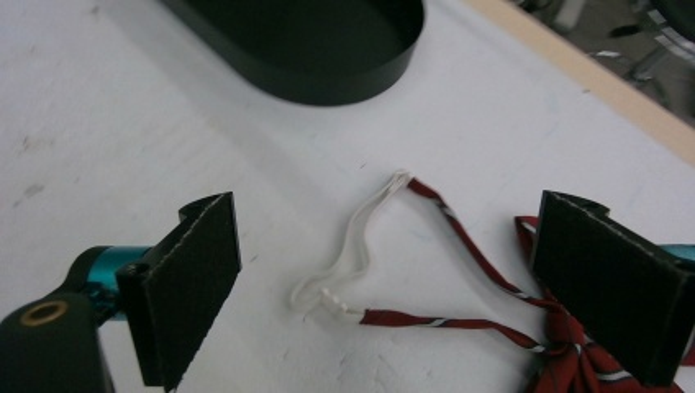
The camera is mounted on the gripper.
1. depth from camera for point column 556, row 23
126.2 cm
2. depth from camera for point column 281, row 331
18.1 cm
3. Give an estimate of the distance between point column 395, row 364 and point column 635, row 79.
126.6 cm
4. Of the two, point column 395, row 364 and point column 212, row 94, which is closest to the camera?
point column 395, row 364
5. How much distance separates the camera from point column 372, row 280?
19.9 cm
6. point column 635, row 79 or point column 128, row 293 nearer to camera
point column 128, row 293
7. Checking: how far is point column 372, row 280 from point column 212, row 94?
16.2 cm
